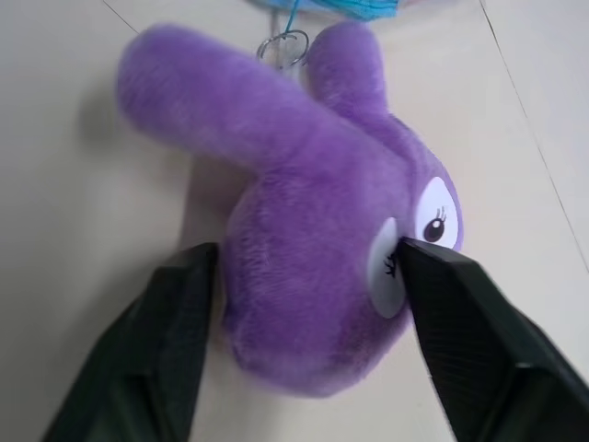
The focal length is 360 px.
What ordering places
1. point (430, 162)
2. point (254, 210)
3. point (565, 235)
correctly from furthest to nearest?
point (565, 235) > point (430, 162) > point (254, 210)

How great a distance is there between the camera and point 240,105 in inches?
3.18

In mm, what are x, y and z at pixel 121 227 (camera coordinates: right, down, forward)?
(-46, 2, 99)

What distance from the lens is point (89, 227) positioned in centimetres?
9.6

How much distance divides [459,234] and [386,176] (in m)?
0.051

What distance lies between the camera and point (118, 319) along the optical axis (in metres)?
0.067

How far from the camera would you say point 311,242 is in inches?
3.37

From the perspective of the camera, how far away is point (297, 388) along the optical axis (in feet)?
0.290

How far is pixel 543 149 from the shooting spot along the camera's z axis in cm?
24.0

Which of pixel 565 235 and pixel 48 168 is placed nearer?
pixel 48 168

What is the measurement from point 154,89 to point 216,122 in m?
0.015

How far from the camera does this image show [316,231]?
0.086 metres

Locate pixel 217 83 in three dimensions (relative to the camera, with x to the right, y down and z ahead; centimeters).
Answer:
(-1.6, -3.0, 7.9)

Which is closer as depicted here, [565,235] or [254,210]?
[254,210]

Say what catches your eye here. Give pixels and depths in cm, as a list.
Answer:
- purple plush toy (294,212): 8.4 cm

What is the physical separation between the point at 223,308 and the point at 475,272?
64mm

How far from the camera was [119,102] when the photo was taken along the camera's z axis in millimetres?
83
